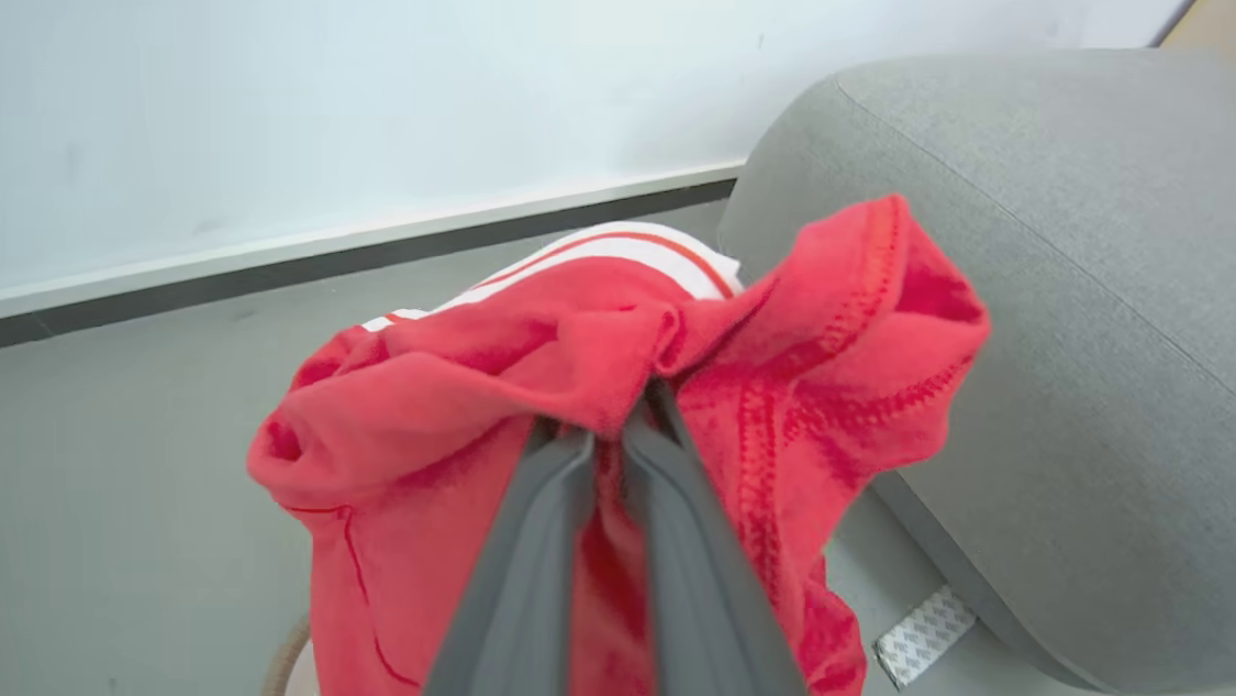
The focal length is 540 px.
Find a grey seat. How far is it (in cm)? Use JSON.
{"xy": [1100, 290], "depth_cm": 34.6}
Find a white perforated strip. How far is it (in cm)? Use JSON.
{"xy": [919, 634], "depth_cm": 49.8}
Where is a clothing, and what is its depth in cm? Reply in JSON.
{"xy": [792, 366], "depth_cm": 9.8}
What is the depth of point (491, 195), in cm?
69.7
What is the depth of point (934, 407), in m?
0.10
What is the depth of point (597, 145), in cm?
71.5
